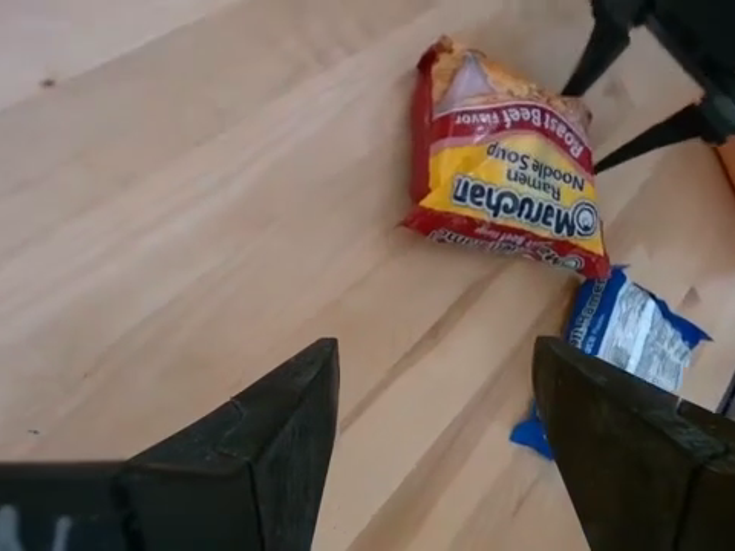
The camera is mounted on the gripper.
Input: Which of the surface at x=499, y=438 and the surface at x=150, y=254 is the camera farther from?
Output: the surface at x=499, y=438
Input: What distance separates the surface at x=291, y=527 from the camera?
Output: about 7.4 centimeters
Input: For this image, determine the depth of the surface at x=184, y=233.
Output: about 21.6 centimeters
Input: The surface at x=414, y=127 vs the surface at x=81, y=253: is the first one nearer the camera?
Output: nope
Input: Give the depth of the surface at x=137, y=114 relative to the camera.
Output: about 21.3 centimeters
